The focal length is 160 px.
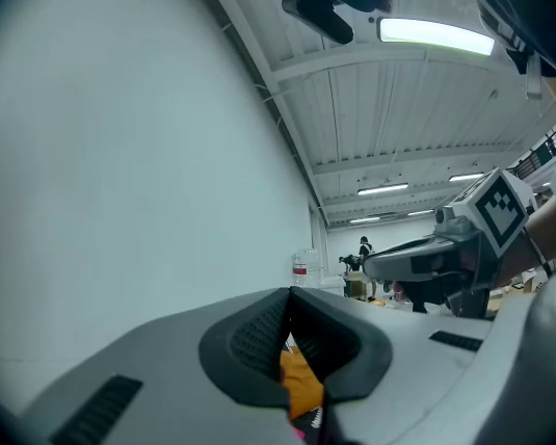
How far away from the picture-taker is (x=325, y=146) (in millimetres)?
2358

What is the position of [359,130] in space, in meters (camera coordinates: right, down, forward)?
(1.223, -1.397, 1.960)

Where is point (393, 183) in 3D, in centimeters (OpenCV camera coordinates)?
(273.6, -90.0, 308.4)

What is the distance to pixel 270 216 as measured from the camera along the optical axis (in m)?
1.185

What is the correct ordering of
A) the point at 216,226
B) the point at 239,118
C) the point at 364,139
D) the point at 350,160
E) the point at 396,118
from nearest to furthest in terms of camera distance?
the point at 216,226 → the point at 239,118 → the point at 396,118 → the point at 364,139 → the point at 350,160

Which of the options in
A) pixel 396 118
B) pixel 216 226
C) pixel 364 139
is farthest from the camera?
pixel 364 139

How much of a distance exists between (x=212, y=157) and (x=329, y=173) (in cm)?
252.5

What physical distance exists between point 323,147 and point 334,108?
745 mm

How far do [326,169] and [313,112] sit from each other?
1203 millimetres

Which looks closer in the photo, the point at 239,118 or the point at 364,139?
the point at 239,118

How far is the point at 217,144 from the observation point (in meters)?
0.700

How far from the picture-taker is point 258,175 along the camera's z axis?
3.538ft

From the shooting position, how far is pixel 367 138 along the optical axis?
2.087m

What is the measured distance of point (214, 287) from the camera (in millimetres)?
606

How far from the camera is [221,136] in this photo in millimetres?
728

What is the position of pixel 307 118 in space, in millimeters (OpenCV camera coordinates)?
(387, -1447, 1869)

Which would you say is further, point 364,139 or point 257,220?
point 364,139

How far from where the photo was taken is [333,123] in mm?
1901

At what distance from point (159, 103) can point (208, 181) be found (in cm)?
35.8

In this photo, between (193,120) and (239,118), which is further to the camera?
(239,118)

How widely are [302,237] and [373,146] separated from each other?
200.8cm

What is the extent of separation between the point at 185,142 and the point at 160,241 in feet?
1.228

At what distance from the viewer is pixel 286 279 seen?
135.8 cm
